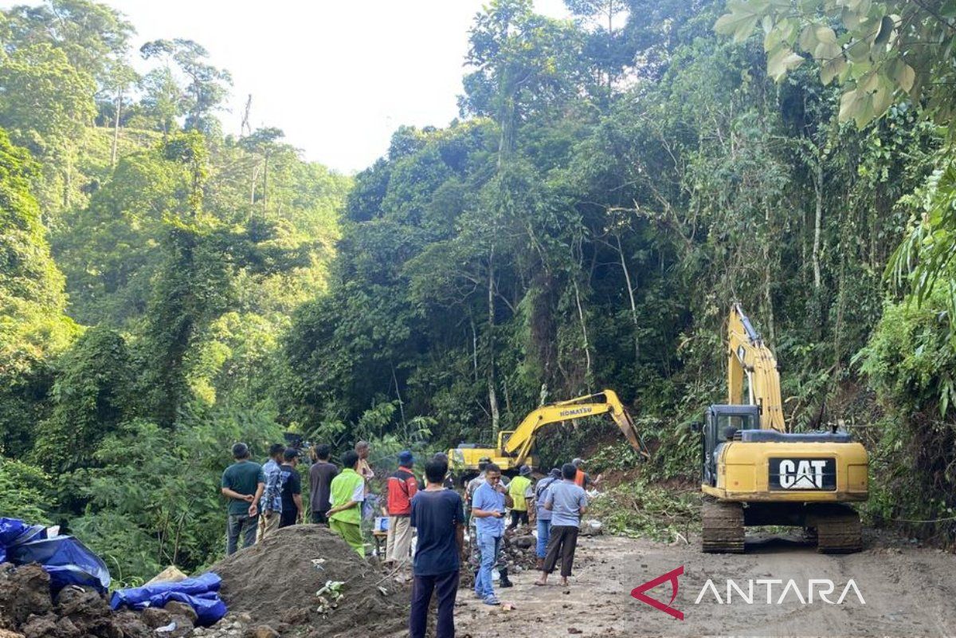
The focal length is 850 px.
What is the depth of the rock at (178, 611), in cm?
717.6
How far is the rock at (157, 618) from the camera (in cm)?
690.2
